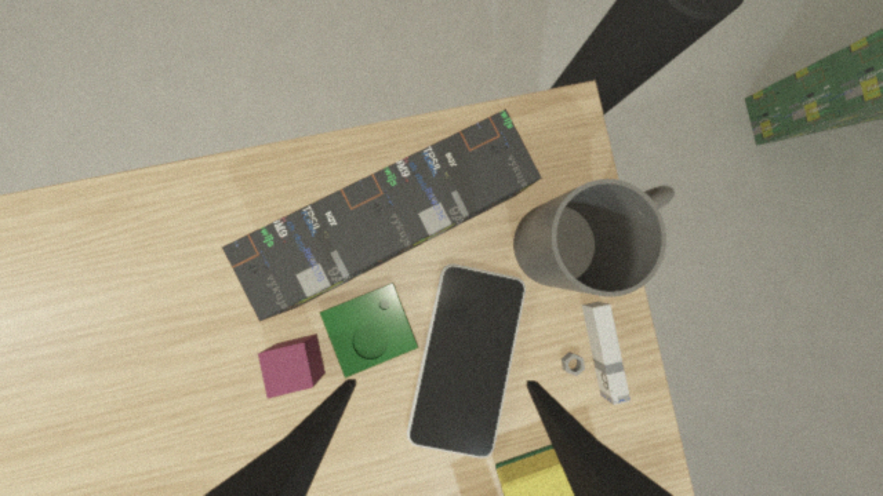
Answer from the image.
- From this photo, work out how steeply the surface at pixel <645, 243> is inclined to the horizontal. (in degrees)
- 90°
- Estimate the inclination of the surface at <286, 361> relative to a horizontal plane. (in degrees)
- 0°
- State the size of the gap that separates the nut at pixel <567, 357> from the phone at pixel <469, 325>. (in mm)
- 43 mm
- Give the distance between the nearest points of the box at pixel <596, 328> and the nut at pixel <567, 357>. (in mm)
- 11 mm
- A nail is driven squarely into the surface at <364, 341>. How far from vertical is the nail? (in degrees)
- 0°
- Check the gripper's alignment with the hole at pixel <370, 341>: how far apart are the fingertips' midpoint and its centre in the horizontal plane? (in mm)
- 50 mm
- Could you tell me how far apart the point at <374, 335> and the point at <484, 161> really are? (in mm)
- 162 mm
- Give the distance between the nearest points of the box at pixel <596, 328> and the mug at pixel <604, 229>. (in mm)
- 20 mm
